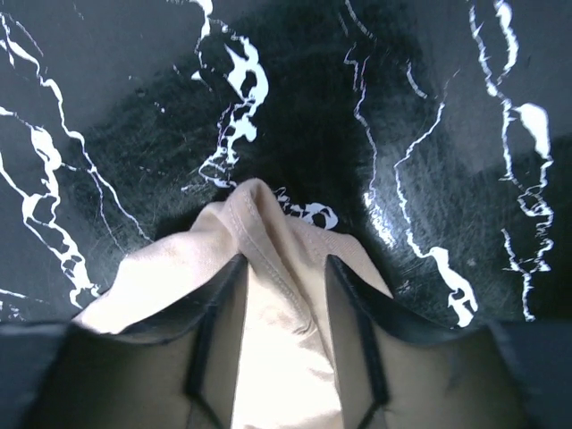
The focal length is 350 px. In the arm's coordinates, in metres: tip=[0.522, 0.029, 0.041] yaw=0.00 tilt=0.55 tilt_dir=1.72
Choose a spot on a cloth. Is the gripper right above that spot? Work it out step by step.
Cloth: at (287, 389)
Spot straight below the gripper: (287, 254)
Offset right in the image ~ -0.001 m
Offset up in the image ~ -0.082 m
Image right, in the arm's axes = (cos(yaw), sin(yaw)) = (cos(0.00), sin(0.00)) = (1.000, 0.000)
Image up, in the arm's axes = (-sin(yaw), cos(yaw)) = (0.000, 1.000)
Move = offset right * image right + offset up * image up = -0.001 * (1.000, 0.000) + (-0.082) * (0.000, 1.000) = (-0.001, -0.082) m
New position = tip + move = (0.522, 0.029) + (-0.001, -0.082) = (0.521, -0.053) m
Length of the move = sqrt((-0.001)**2 + (-0.082)**2) = 0.082 m
Lined up (within 0.02 m)? 0.082 >= 0.02, so no
